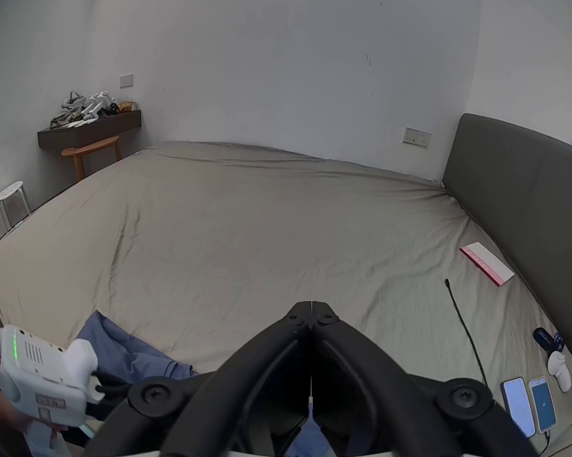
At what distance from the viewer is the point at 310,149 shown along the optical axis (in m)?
1.326

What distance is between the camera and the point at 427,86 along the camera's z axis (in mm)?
951

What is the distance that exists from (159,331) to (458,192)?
55.63 inches

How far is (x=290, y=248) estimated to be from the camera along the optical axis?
61.7 cm

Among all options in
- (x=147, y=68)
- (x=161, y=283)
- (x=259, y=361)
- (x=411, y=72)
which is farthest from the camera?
(x=147, y=68)

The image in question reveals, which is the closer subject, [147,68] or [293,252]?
[293,252]

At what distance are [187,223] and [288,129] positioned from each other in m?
0.916

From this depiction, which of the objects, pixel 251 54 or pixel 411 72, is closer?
pixel 411 72

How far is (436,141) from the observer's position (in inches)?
43.81

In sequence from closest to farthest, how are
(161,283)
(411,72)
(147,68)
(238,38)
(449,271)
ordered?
(161,283) → (449,271) → (411,72) → (238,38) → (147,68)

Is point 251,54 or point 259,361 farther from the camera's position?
point 251,54

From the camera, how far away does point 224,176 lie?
3.207ft

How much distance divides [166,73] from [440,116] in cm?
186.2

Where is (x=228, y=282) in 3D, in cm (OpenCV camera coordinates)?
(-13.3, 12.3, 49.8)

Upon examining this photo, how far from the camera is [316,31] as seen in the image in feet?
3.042

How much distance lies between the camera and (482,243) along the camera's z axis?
66.9cm

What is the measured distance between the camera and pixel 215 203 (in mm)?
777

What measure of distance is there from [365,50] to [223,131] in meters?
1.020

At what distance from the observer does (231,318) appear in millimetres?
422

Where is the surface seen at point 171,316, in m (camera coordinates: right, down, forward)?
(-0.236, 0.180, 0.403)

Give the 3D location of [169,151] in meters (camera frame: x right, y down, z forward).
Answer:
(-0.746, -0.462, 1.243)

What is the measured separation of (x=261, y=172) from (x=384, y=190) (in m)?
0.602

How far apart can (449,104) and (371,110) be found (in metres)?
0.519
